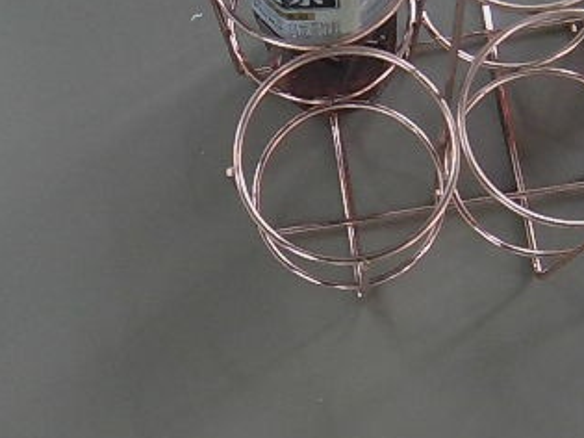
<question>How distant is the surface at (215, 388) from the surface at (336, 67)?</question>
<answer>Somewhere around 0.169 m.</answer>
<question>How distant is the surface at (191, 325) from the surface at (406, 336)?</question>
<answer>Somewhere around 0.110 m.</answer>
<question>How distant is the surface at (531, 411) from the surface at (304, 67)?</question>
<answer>Somewhere around 0.196 m.</answer>
